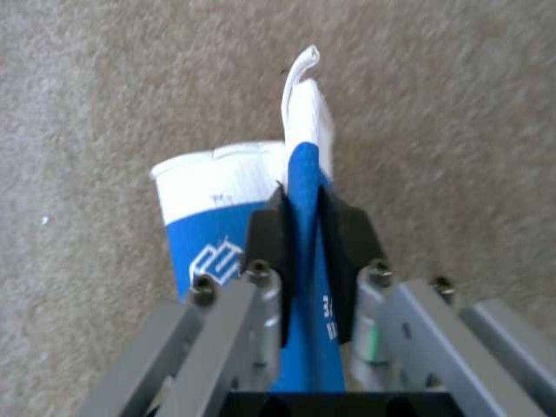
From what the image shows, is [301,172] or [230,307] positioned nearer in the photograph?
[230,307]

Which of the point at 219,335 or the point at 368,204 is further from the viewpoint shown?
the point at 368,204

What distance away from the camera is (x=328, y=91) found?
0.541 ft

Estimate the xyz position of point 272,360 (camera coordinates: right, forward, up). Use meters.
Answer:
(-0.002, 0.086, -0.035)

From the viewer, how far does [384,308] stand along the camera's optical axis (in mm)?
77

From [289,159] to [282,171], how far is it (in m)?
0.011

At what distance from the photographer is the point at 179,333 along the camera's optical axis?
2.69 inches

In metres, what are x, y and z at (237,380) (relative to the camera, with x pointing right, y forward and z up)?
(-0.010, 0.064, -0.030)

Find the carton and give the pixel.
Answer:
[208, 197]

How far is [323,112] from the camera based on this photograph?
0.451ft

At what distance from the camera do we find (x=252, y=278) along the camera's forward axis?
8.2 cm

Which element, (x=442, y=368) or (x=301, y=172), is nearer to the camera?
(x=442, y=368)

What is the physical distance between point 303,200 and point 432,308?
63 mm

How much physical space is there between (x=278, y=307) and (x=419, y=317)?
1.46 inches

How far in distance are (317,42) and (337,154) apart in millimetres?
54

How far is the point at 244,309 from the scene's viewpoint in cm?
6.9

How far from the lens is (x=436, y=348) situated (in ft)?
0.198

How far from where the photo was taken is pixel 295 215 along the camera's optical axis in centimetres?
11.9
